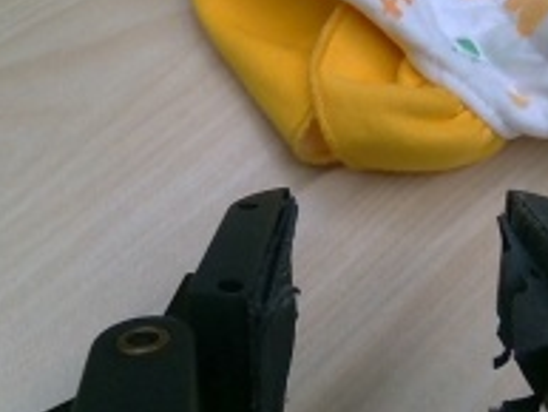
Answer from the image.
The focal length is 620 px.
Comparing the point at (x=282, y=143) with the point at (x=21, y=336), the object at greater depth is the point at (x=282, y=143).
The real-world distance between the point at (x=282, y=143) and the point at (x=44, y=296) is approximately 71 millimetres.
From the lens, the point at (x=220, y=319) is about 74 millimetres away.
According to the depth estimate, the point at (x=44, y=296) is 152 millimetres from the camera.
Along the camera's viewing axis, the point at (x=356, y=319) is 148 millimetres out.
